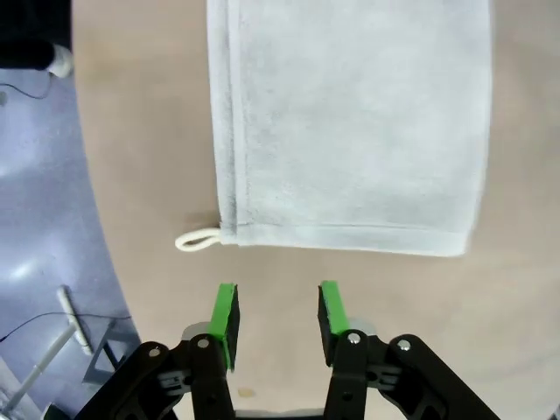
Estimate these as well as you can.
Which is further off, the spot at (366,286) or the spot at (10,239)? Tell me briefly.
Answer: Looks like the spot at (10,239).
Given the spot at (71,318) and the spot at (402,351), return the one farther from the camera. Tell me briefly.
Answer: The farther one is the spot at (71,318).
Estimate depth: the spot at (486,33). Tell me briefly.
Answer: About 15.5 cm from the camera.
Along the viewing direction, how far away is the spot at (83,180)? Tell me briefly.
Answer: The spot at (83,180) sits about 119.8 cm away.
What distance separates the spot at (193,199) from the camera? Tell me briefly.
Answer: About 22.1 cm.
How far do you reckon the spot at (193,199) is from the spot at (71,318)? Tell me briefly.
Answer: It comes to 177.4 cm.
